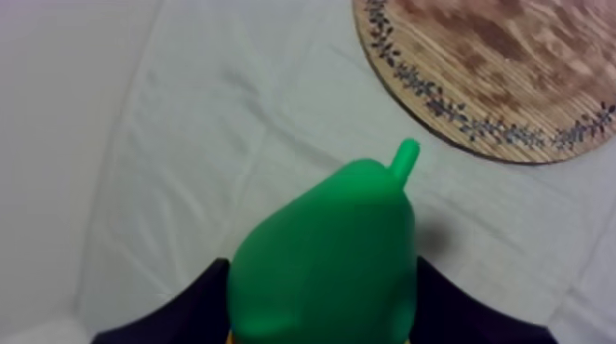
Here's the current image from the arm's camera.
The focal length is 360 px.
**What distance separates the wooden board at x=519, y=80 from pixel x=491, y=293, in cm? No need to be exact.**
~21 centimetres

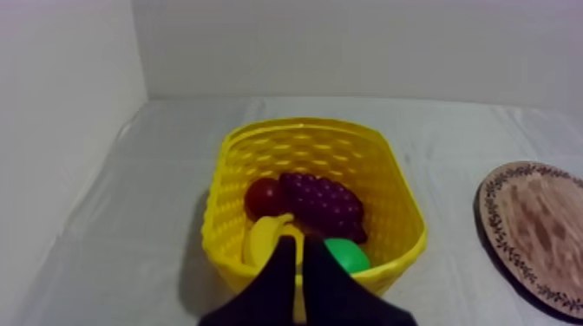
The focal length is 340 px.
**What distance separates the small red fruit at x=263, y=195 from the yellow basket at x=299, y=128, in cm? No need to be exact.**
~9 centimetres

